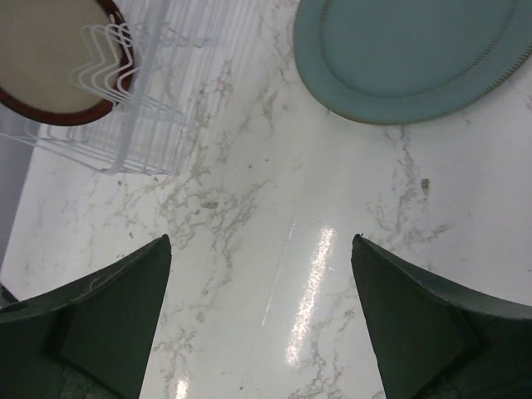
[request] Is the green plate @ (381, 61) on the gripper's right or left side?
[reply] From what I can see, right.
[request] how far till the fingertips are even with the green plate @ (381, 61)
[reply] 8.4 inches.
